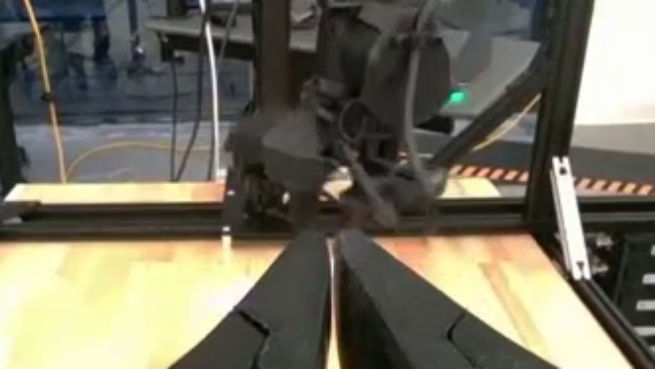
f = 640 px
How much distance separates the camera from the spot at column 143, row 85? about 354 cm
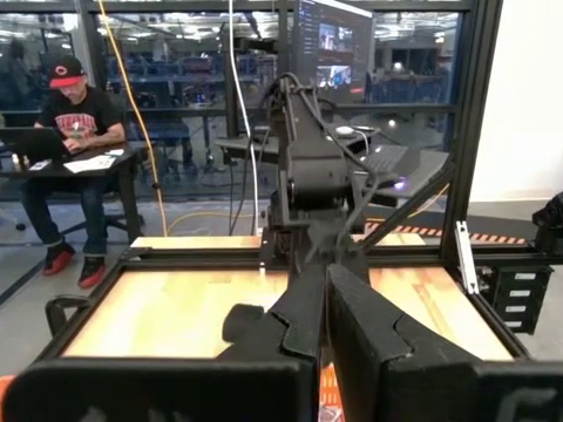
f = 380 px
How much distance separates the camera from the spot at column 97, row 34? about 311 cm
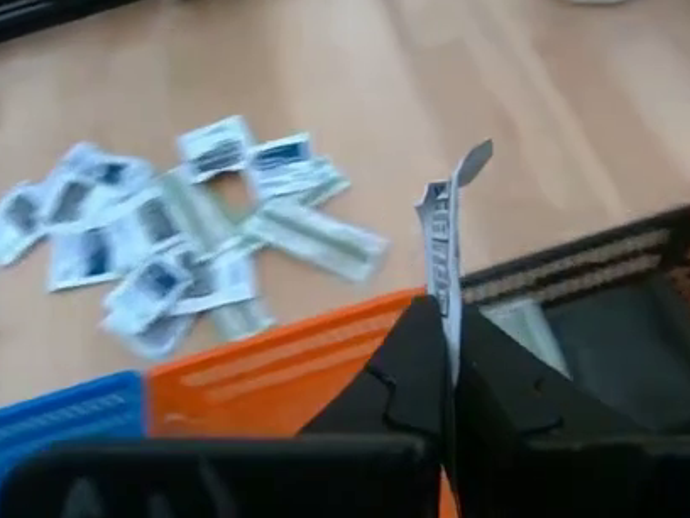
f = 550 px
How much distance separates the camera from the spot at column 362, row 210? about 37 cm
